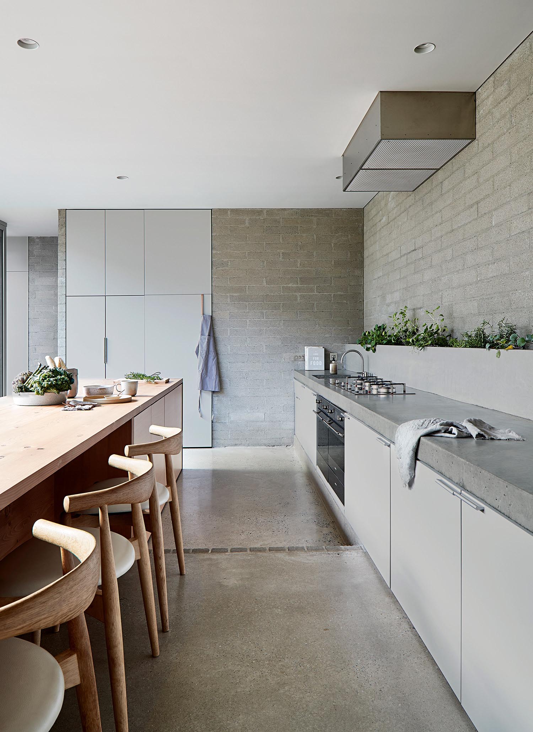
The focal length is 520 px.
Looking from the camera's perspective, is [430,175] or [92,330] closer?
[430,175]

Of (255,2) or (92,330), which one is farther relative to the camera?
(92,330)

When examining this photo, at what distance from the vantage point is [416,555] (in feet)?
6.13

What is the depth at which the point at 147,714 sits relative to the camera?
1604mm

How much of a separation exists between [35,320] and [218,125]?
4.94m

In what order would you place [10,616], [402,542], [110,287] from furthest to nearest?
[110,287], [402,542], [10,616]

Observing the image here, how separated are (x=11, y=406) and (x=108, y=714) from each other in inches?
69.4

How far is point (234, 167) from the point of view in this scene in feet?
15.1

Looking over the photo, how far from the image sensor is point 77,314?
601cm

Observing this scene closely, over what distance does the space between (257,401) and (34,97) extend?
373 cm

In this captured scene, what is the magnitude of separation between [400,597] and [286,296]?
4328 mm

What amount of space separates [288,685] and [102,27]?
296cm

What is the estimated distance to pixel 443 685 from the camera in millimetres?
1735

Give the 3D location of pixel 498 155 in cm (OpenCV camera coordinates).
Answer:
(126, -114, 283)

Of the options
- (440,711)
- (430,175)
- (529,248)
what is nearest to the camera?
(440,711)

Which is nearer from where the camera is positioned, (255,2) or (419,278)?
(255,2)

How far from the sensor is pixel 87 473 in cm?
272

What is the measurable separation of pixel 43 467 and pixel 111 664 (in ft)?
1.88

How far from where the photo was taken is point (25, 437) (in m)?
1.92

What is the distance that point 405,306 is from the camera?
4.52 meters

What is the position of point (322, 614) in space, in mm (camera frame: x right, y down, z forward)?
(233, 1036, 2189)

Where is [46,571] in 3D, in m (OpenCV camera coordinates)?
(-0.63, 0.59, 1.50)

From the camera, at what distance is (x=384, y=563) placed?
2295 mm
